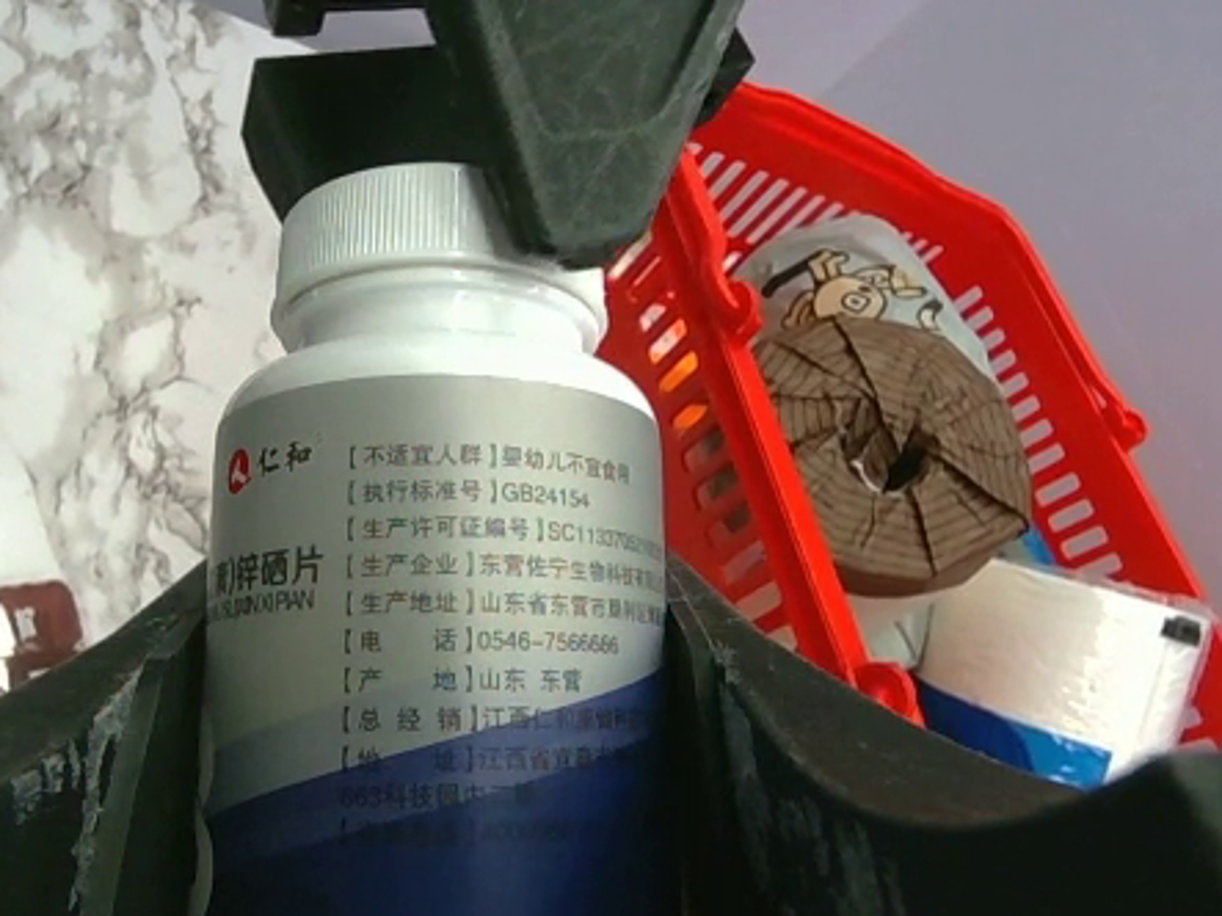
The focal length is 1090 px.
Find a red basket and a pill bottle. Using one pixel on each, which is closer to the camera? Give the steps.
Red basket: pixel (779, 166), depth ≈ 54.0 cm
Pill bottle: pixel (437, 892), depth ≈ 8.9 cm
Depths: 8.9 < 54.0
Closer: pill bottle
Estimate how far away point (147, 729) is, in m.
0.10
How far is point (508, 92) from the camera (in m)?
0.11
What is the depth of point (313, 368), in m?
0.11
